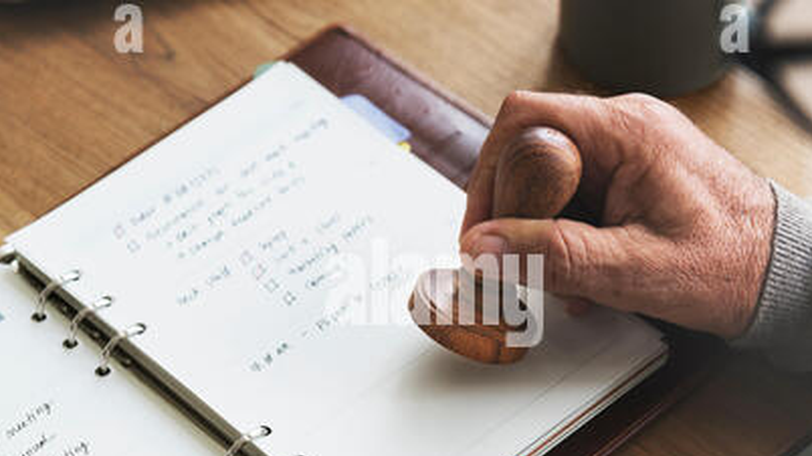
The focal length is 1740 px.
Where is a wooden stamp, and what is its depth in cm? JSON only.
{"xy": [477, 297], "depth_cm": 62.1}
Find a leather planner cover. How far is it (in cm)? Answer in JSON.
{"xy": [457, 160], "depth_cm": 69.6}
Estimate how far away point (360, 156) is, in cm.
68.0
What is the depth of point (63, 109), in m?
0.73
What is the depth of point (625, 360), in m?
0.63
